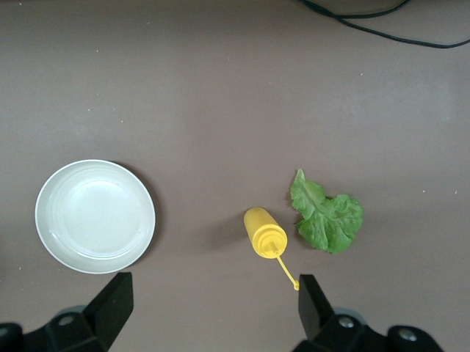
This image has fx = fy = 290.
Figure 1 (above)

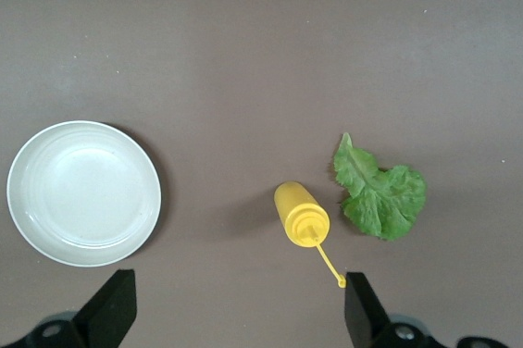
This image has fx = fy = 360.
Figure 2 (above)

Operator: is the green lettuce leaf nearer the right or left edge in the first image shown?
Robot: right
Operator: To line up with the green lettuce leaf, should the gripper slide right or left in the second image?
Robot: right
